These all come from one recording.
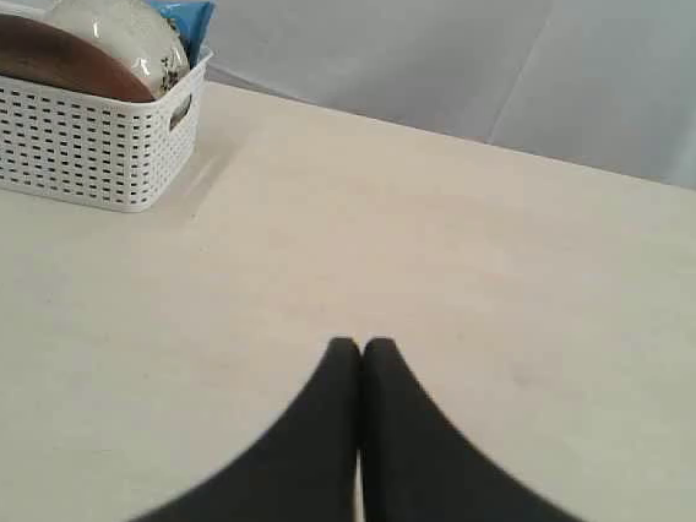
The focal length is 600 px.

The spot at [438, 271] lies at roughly 46 cm from the camera.
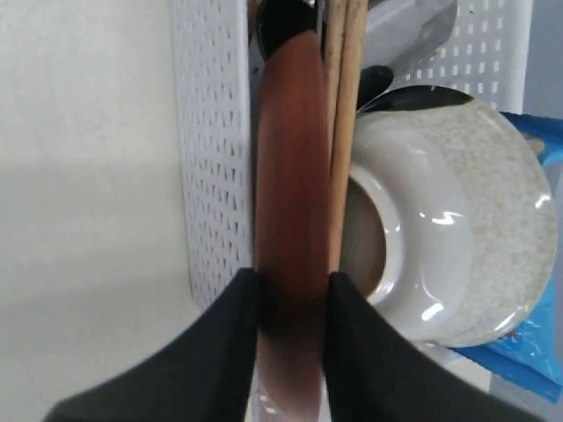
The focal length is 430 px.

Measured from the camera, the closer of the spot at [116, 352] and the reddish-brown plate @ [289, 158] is the reddish-brown plate @ [289, 158].
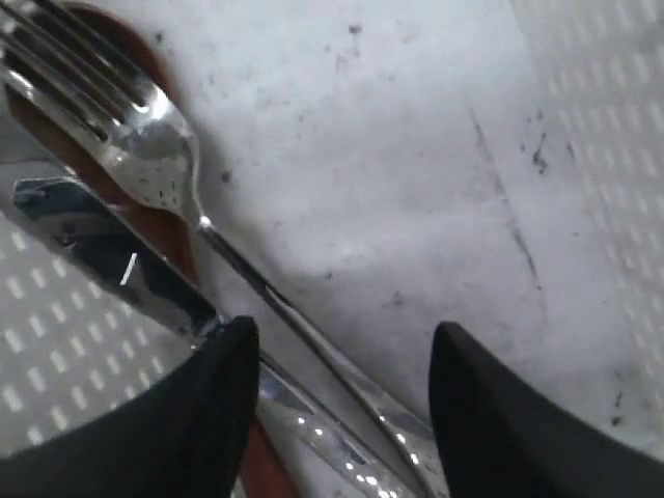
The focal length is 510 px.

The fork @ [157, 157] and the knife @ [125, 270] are 4 cm apart.
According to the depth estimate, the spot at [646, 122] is 14 cm from the camera.
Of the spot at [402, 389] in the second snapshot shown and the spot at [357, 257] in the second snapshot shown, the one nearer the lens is the spot at [402, 389] in the second snapshot shown.
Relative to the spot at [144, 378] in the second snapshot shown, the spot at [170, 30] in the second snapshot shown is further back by 14 cm.
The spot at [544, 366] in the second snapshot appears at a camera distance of 17 cm.
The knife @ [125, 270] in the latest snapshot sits 12 cm from the camera.
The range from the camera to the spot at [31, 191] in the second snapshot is 19 cm.
